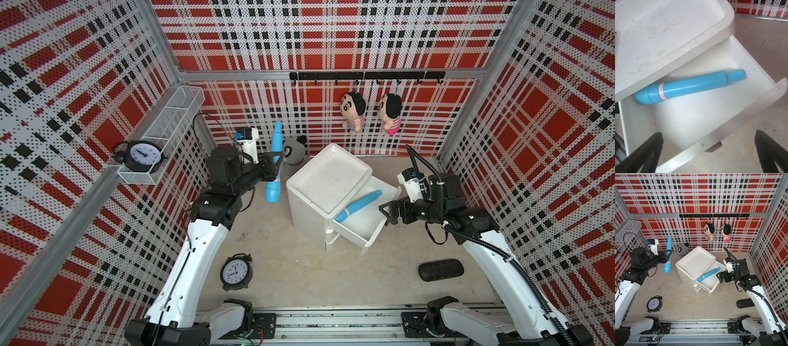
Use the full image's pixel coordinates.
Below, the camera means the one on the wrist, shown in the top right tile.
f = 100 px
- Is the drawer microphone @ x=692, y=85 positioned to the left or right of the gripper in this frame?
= left
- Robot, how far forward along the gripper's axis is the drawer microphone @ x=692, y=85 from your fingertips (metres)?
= 0.112
